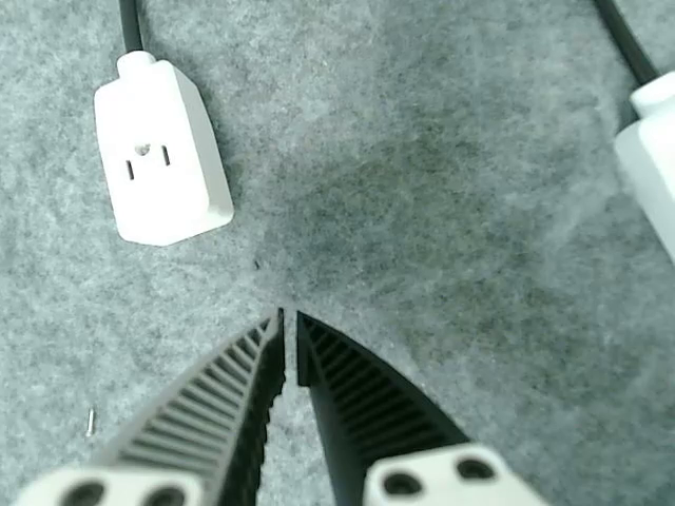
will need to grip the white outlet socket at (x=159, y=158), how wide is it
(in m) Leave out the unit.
0.032

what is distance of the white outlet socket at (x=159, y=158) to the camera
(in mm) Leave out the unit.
133

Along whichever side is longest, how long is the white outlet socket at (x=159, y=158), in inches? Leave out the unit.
2.3

